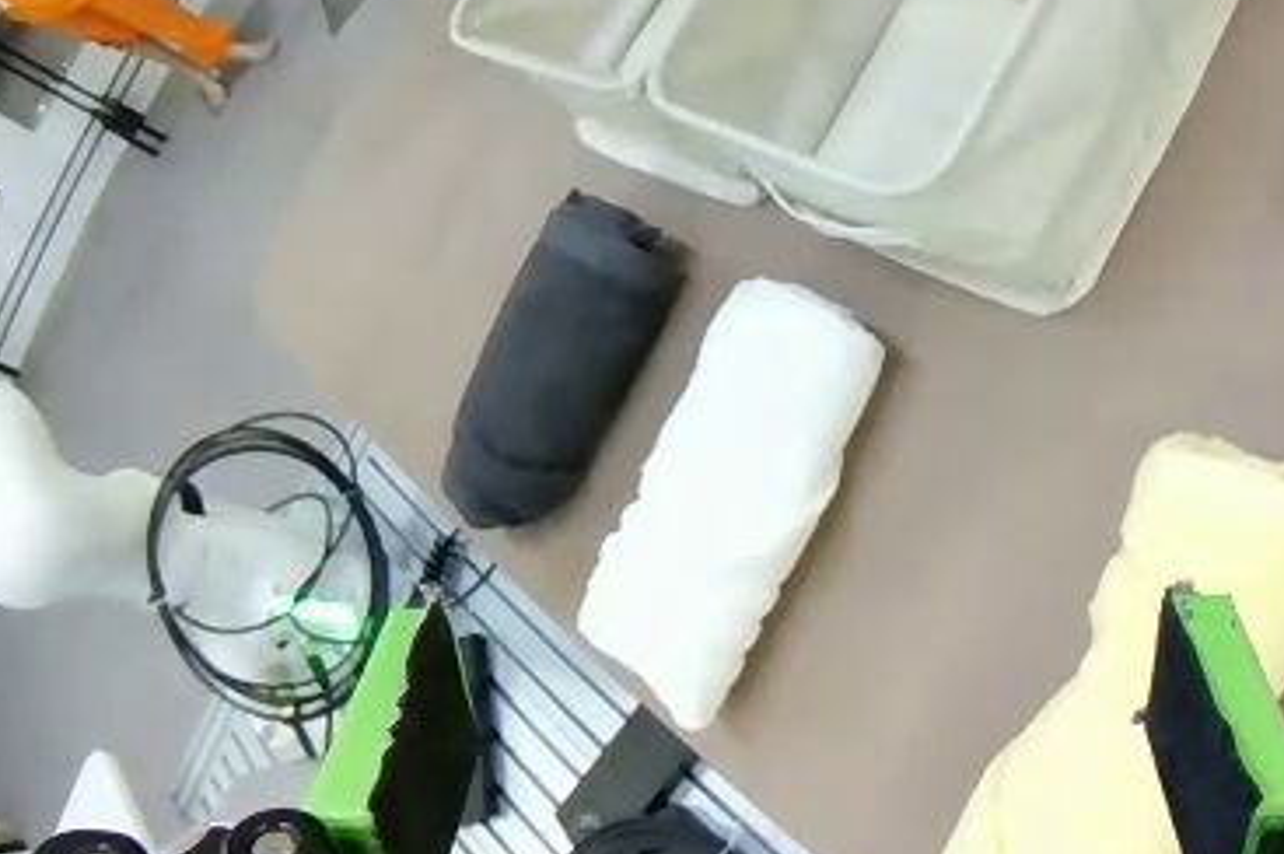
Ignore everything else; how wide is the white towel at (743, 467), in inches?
3.5
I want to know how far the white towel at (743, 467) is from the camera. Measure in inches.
24.0
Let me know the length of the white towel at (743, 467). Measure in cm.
20.9
